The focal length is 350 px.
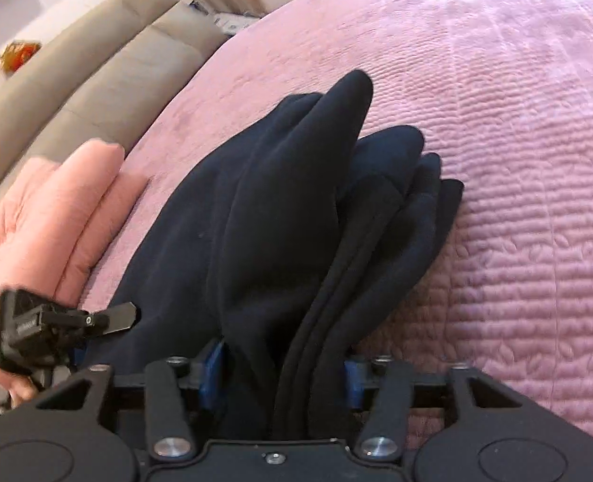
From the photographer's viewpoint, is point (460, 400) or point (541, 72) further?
point (541, 72)

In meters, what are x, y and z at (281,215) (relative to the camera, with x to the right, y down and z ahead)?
(-0.005, -0.009, 0.127)

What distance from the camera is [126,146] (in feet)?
3.772

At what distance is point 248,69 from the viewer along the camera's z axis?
80.1cm

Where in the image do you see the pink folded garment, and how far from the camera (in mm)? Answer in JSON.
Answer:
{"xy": [37, 232], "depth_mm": 506}

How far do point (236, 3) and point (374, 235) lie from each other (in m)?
2.203

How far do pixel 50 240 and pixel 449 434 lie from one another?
2.107 ft

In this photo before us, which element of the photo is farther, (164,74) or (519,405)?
(164,74)

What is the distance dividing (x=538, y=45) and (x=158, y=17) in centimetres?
159.5

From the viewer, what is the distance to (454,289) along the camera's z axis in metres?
0.175

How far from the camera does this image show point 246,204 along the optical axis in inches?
5.14

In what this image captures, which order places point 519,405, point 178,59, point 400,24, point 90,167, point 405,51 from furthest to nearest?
point 178,59
point 90,167
point 400,24
point 405,51
point 519,405

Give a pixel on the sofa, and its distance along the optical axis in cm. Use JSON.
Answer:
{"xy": [51, 85], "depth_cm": 95.8}

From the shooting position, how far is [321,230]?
0.128m

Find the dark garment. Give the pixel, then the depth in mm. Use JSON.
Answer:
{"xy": [297, 223], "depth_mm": 127}

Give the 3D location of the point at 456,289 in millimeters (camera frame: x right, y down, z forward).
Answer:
(86, 25, 174)

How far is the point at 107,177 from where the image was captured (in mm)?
620

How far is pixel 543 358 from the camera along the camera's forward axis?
0.406 ft

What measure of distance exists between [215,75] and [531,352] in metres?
1.133

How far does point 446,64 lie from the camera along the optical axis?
1.013 ft
